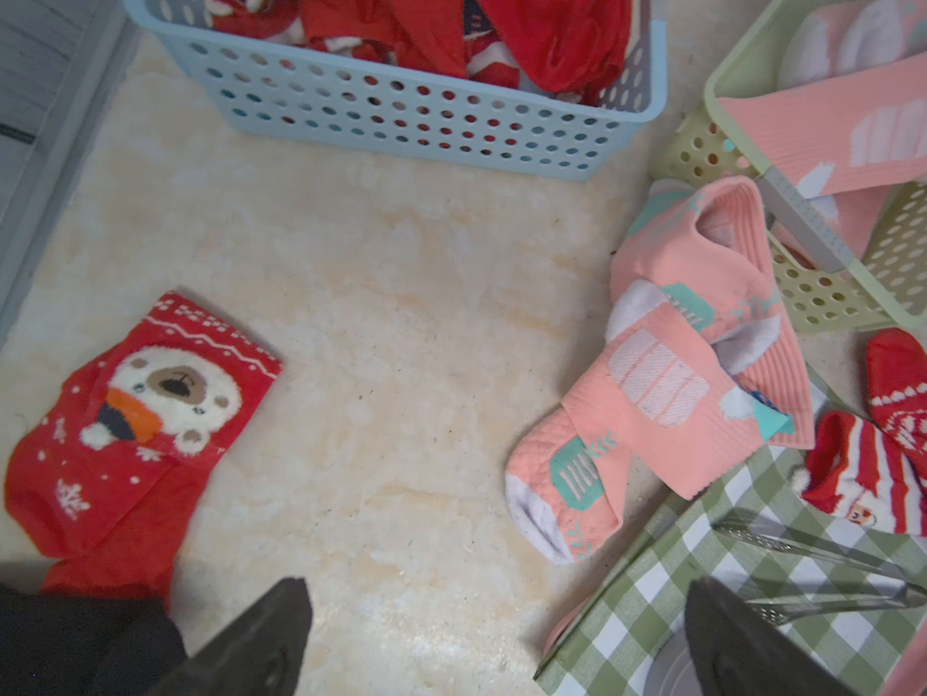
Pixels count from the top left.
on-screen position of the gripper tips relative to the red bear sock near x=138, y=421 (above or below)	below
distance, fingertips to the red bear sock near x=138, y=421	9 inches
